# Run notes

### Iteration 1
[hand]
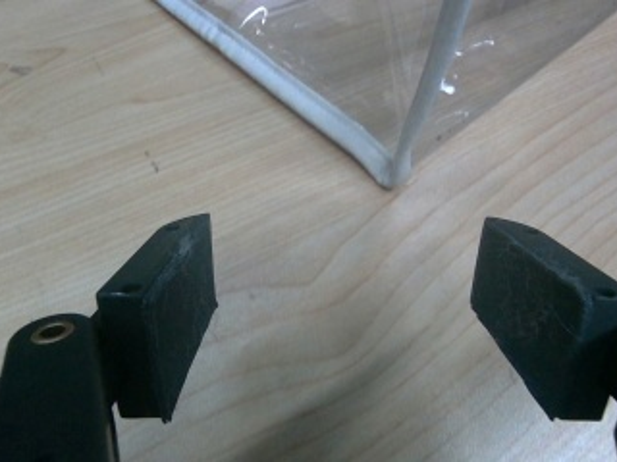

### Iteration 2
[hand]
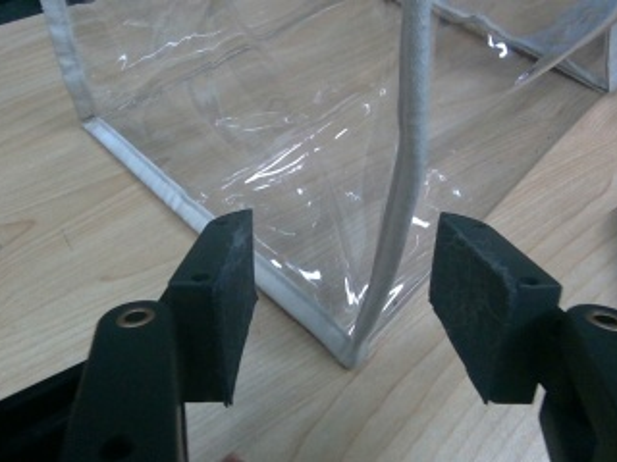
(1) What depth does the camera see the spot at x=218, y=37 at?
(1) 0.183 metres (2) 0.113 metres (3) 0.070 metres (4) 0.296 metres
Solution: 4
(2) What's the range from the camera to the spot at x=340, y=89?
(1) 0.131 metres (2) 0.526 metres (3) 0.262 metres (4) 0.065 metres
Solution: 3
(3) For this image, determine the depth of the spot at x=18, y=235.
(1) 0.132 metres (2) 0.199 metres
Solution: 2

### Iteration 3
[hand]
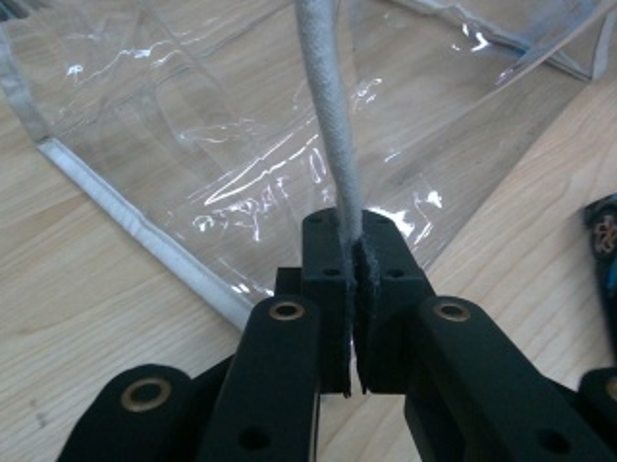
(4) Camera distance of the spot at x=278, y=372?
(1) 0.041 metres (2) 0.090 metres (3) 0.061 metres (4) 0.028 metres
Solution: 3
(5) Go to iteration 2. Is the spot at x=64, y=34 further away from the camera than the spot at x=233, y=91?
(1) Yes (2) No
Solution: 2

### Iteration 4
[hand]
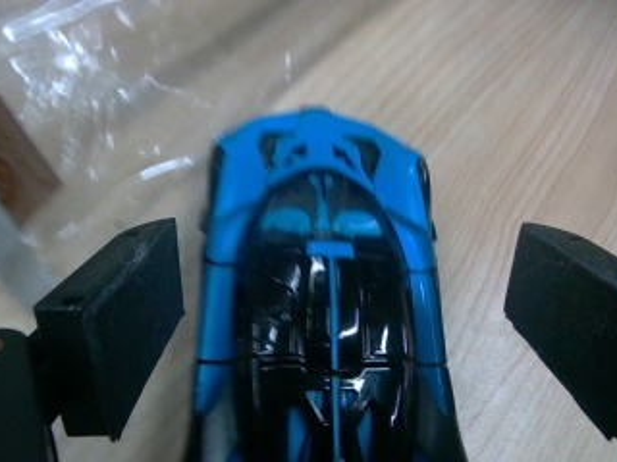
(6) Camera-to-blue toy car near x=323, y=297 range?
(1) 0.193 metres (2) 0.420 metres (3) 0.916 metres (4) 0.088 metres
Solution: 4

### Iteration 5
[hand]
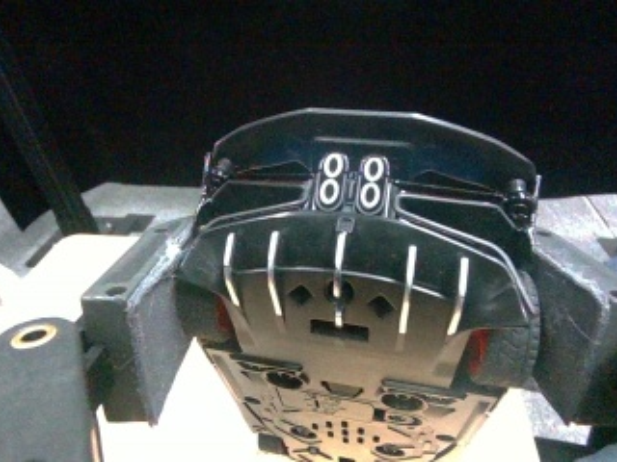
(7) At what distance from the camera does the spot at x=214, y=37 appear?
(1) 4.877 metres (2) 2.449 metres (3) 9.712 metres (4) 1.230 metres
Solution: 4
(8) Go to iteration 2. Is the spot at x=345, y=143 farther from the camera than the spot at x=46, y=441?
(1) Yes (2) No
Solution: 1
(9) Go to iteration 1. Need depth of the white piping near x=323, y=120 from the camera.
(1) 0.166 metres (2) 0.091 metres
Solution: 1
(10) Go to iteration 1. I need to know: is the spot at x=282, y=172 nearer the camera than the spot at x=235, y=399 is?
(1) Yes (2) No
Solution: 2
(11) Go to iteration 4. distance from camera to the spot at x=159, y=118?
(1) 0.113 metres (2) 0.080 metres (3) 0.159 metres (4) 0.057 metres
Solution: 3
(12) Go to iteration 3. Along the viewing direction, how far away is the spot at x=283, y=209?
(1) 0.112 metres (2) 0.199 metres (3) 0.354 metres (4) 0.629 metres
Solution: 2
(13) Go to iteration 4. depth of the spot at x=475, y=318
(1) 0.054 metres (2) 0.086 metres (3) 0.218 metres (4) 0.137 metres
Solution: 4
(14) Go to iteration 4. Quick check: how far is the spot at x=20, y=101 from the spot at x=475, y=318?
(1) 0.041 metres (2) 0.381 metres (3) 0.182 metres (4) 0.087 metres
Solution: 3
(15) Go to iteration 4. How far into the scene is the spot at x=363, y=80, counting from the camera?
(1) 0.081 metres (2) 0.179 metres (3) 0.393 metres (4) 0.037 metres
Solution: 2
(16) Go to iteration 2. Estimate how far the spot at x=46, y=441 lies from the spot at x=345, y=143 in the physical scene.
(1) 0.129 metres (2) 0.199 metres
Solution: 2
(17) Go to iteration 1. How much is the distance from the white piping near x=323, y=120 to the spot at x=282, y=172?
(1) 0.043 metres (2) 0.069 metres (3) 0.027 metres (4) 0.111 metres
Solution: 3
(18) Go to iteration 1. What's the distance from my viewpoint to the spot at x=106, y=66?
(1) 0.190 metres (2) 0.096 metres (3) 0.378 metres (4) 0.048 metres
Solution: 1
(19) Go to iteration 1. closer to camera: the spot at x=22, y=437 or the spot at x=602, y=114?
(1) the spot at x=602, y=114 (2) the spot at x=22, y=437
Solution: 2
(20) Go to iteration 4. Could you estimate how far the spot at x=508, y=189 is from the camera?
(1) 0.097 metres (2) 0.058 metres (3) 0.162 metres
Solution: 3
